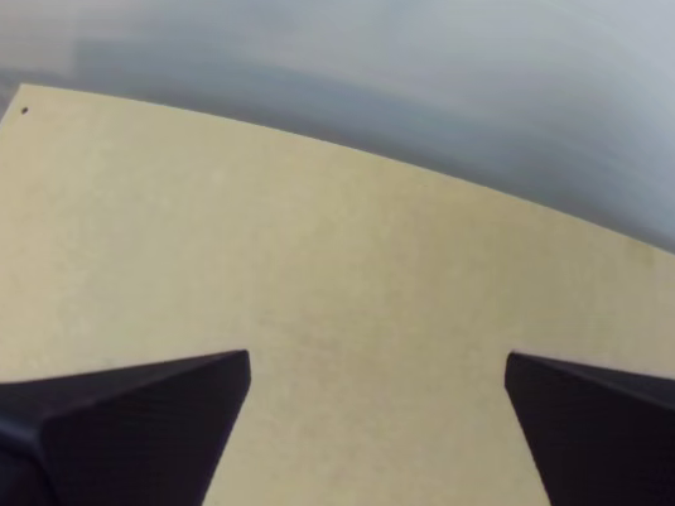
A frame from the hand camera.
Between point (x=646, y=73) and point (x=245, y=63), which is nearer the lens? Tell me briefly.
Should be point (x=646, y=73).

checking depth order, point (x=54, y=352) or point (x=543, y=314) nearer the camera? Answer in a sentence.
Point (x=54, y=352) is closest.

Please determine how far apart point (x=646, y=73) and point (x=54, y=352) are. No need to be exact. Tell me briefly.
~530 millimetres

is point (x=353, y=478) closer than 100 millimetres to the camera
No.

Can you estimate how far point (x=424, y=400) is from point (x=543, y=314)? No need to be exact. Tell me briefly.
About 116 millimetres apart.

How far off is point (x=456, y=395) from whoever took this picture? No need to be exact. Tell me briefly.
Close to 282 millimetres.

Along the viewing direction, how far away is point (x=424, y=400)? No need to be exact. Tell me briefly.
279 millimetres from the camera.

